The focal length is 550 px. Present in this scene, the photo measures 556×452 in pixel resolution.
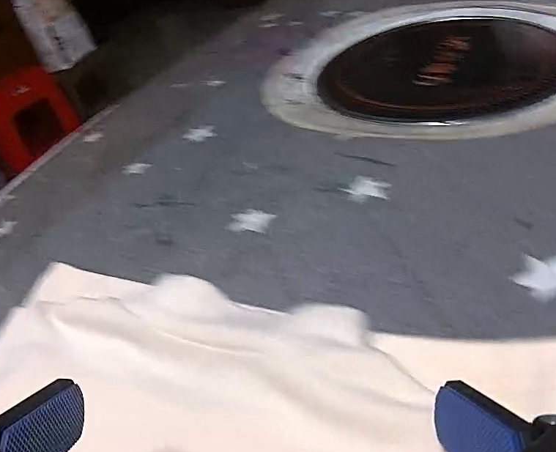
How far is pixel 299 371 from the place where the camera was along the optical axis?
198 mm

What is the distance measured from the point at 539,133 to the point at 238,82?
297 mm

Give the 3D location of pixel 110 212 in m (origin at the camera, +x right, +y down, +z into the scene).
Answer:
(-0.119, -0.010, 0.376)

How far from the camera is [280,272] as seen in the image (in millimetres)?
273

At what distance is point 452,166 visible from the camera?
0.998 feet

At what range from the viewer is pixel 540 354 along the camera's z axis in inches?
6.81

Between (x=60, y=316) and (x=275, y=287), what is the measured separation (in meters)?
0.112

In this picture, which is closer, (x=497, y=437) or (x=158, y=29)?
(x=497, y=437)

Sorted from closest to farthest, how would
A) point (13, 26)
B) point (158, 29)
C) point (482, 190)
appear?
1. point (482, 190)
2. point (13, 26)
3. point (158, 29)

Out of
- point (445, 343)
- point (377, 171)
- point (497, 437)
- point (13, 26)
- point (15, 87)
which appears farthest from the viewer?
point (13, 26)

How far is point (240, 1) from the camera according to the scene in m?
3.735

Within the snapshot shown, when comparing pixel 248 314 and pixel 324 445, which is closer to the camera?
pixel 324 445

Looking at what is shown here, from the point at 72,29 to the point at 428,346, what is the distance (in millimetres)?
2267

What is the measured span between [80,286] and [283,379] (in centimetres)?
15.4

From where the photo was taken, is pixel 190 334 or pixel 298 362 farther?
pixel 190 334

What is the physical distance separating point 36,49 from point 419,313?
224.1cm

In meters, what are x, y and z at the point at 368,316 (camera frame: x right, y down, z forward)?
(0.039, 0.039, 0.233)

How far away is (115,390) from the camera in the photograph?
21.8cm

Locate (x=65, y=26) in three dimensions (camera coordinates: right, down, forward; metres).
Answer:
(-0.876, -0.841, 2.042)

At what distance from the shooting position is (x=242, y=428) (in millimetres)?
187

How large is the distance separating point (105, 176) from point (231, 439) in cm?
29.8

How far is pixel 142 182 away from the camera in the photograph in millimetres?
399

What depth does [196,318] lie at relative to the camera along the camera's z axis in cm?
24.6
